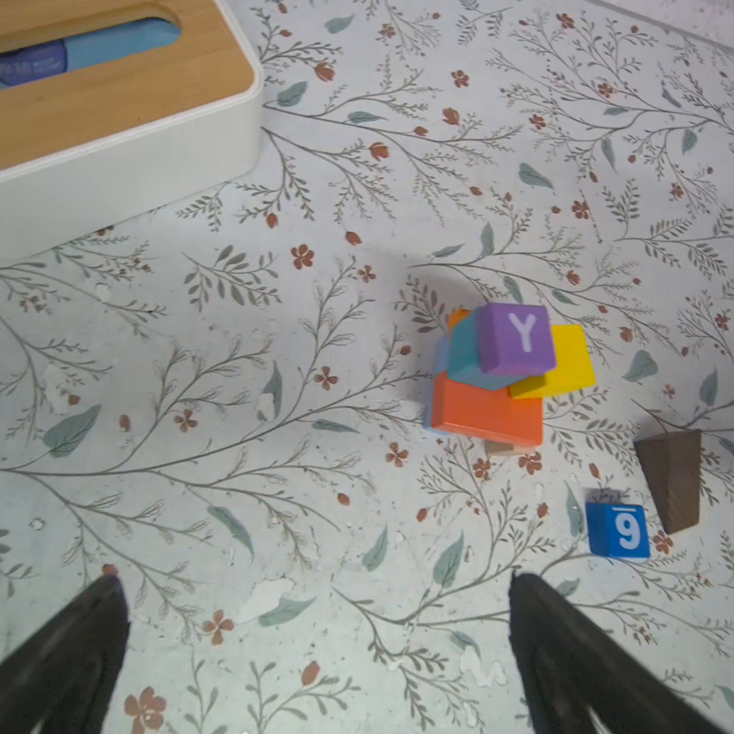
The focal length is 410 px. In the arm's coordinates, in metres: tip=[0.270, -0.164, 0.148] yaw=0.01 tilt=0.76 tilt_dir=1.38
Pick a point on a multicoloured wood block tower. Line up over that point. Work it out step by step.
Multicoloured wood block tower: at (501, 375)
Where the gripper would land: (270, 533)
Gap right in the picture ≈ 0.105 m
Gap up in the picture ≈ 0.072 m
Picture right, in the arm's axes = (cos(yaw), sin(yaw)) = (cos(0.01), sin(0.01)) = (1.000, 0.010)
Picture up, in the arm's axes = (-sin(yaw), cos(yaw)) = (-0.010, 1.000)
Move = gap right × picture right + gap up × picture up = 0.105 × (1.000, 0.010) + 0.072 × (-0.010, 1.000) = (0.104, 0.073) m
New position = tip + move = (0.270, -0.164) + (0.104, 0.073) = (0.374, -0.091) m
Length of the move = √(0.104² + 0.073²) = 0.127 m
Lined up before moving (within 0.02 m)? 0.127 ≥ 0.02, so no
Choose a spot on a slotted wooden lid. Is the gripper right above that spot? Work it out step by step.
Slotted wooden lid: at (100, 108)
Where the gripper would land: (270, 533)
Gap right in the picture ≈ -0.096 m
Gap up in the picture ≈ 0.199 m
Picture right, in the arm's axes = (cos(yaw), sin(yaw)) = (cos(0.01), sin(0.01)) = (1.000, 0.010)
Picture up, in the arm's axes = (-sin(yaw), cos(yaw)) = (-0.010, 1.000)
Move = gap right × picture right + gap up × picture up = -0.096 × (1.000, 0.010) + 0.199 × (-0.010, 1.000) = (-0.098, 0.198) m
New position = tip + move = (0.270, -0.164) + (-0.098, 0.198) = (0.172, 0.034) m
Length of the move = √((-0.098)² + 0.198²) = 0.221 m
Lined up (within 0.02 m)? 0.221 ≥ 0.02, so no
